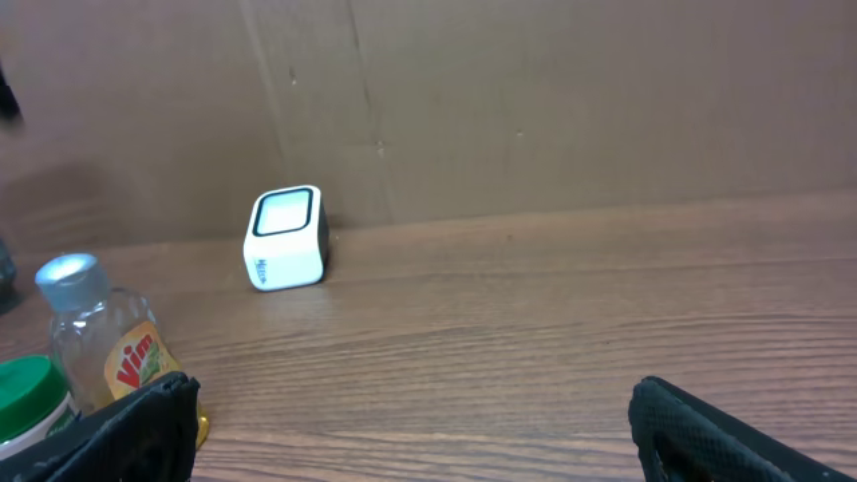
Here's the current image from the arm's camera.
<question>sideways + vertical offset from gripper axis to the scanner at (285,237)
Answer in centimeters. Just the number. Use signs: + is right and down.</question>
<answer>-16.5, 13.8</answer>
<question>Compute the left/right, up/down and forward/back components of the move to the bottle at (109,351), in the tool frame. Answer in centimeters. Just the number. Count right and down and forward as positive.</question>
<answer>-19.7, 10.3, 14.1</answer>
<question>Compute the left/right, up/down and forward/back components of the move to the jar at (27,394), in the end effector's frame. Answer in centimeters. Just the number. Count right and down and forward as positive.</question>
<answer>-26.2, 13.9, 14.2</answer>
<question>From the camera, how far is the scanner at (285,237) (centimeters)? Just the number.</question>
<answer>50.9</answer>
